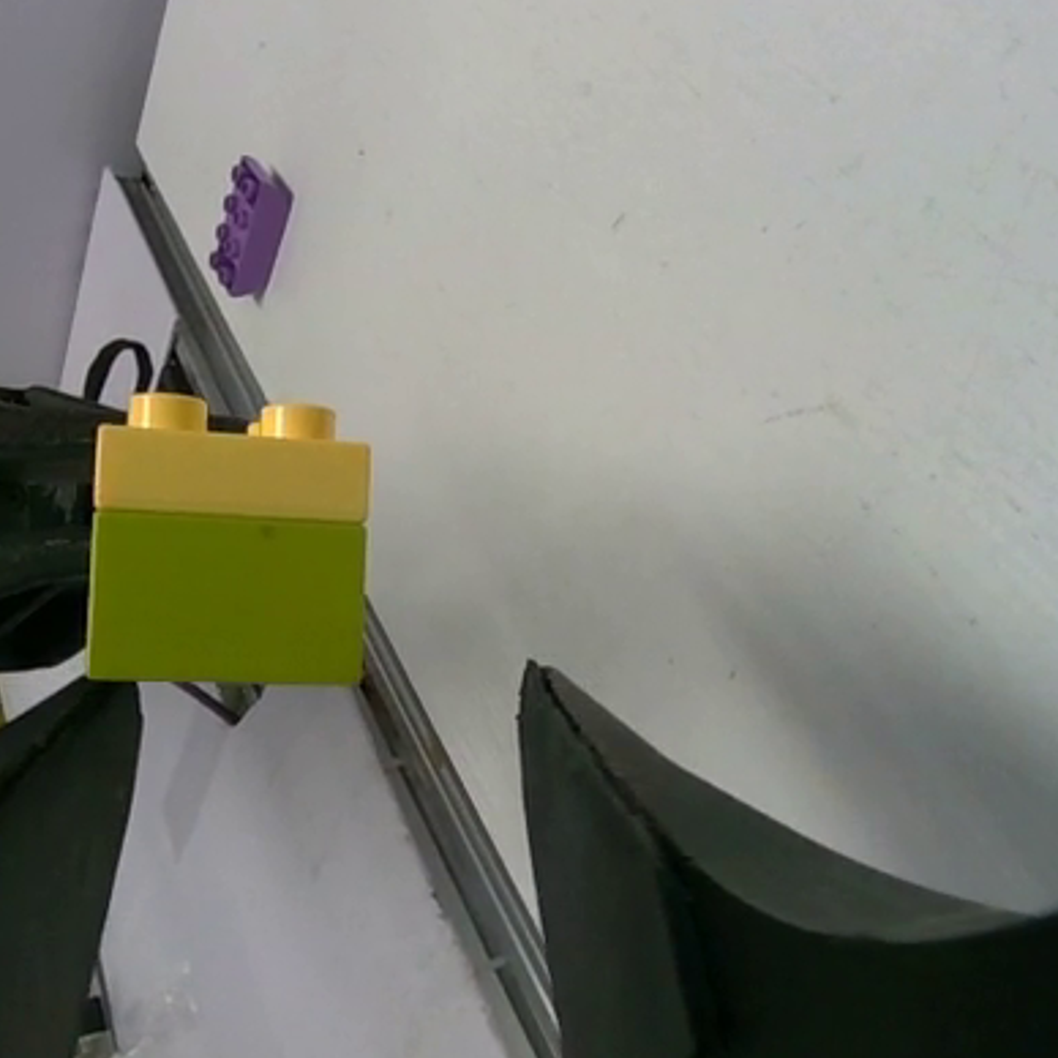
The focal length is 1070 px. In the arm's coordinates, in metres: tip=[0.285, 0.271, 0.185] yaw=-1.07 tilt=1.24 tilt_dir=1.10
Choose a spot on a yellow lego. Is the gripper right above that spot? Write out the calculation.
Yellow lego: pixel (159, 462)
Where the gripper would land: (999, 647)
Gap right in the image: about 0.017 m, ignoring height (the point only appears left of the landing spot because of the viewpoint)
Gap up in the image: about 0.028 m
Image right, in the arm's axes = (cos(yaw), sin(yaw)) = (cos(-1.07), sin(-1.07)) = (0.480, -0.877)
Image up, in the arm's axes = (-sin(yaw), cos(yaw)) = (0.877, 0.480)
Move = gap right * image right + gap up * image up = 0.017 * (0.480, -0.877) + 0.028 * (0.877, 0.480) = (0.033, -0.001) m
Target = tip + move = (0.285, 0.271) + (0.033, -0.001) = (0.318, 0.270) m
Distance to move = sqrt(0.033^2 + (-0.001)^2) = 0.033 m
Lined up (within 0.02 m)? 0.033 >= 0.02, so no
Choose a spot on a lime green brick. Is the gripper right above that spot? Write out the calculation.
Lime green brick: pixel (200, 598)
Where the gripper would land: (999, 647)
Gap right in the image: about 0.016 m, ignoring height (the point only appears left of the landing spot because of the viewpoint)
Gap up in the image: about 0.013 m
Image right, in the arm's axes = (cos(yaw), sin(yaw)) = (cos(-1.07), sin(-1.07)) = (0.480, -0.877)
Image up, in the arm's axes = (-sin(yaw), cos(yaw)) = (0.877, 0.480)
Move = gap right * image right + gap up * image up = 0.016 * (0.480, -0.877) + 0.013 * (0.877, 0.480) = (0.019, -0.008) m
Target = tip + move = (0.285, 0.271) + (0.019, -0.008) = (0.304, 0.263) m
Distance to move = sqrt(0.019^2 + (-0.008)^2) = 0.021 m
Lined up (within 0.02 m)? 0.021 >= 0.02, so no
